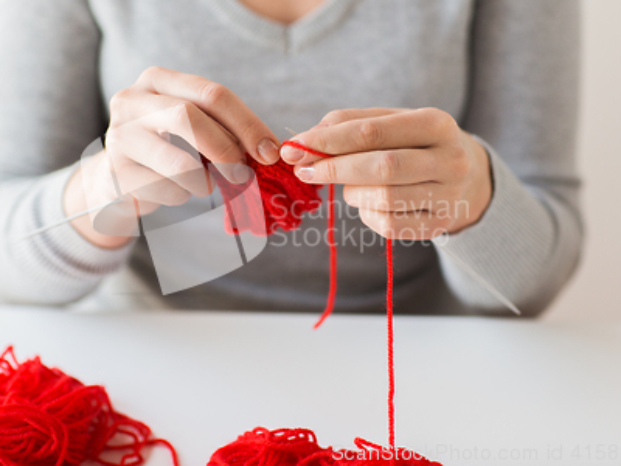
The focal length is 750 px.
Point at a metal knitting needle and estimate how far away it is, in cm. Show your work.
Pixel: (87, 212)
Edge pixels: (19, 239), (292, 131)
Size in pixels = sqrt((292 - 19)^2 + (239 - 131)^2) = 294 px
True size ≈ 17.5 cm
Depth = focal length * true size / size in pixels = 750 * 17.5 / 294 = 44.6 cm
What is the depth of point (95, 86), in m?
0.57
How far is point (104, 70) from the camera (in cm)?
56.0
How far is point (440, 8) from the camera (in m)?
0.54
